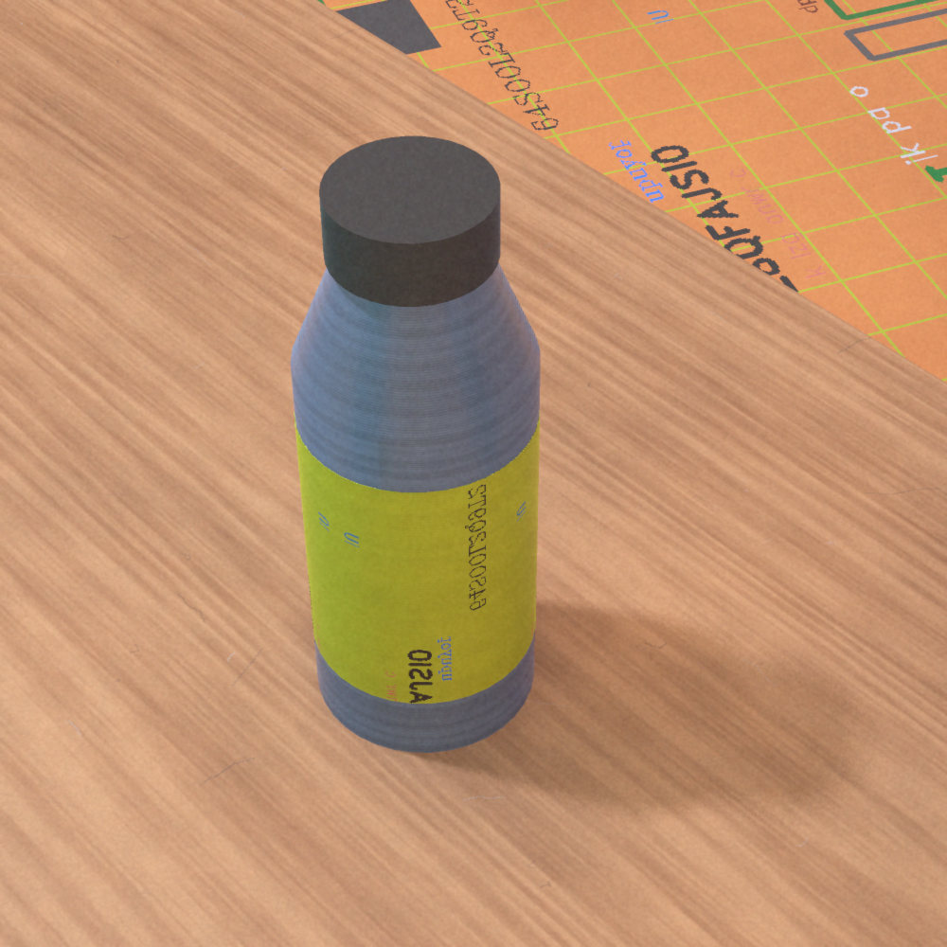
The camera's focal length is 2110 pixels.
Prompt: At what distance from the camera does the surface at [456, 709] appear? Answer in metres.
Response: That's 0.408 meters.

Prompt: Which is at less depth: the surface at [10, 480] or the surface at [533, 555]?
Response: Pretty sure it's the surface at [533, 555].

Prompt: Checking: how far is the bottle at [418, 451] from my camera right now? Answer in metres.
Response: About 0.360 meters from the camera.

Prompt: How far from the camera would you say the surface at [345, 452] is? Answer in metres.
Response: I'd estimate 0.365 meters.

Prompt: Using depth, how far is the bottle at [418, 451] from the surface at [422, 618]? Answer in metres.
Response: Around 0.042 meters, point to point.

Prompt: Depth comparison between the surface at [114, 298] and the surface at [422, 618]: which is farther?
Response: The surface at [114, 298] is the farther one.

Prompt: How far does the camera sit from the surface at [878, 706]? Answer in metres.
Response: Estimated at 0.424 meters.

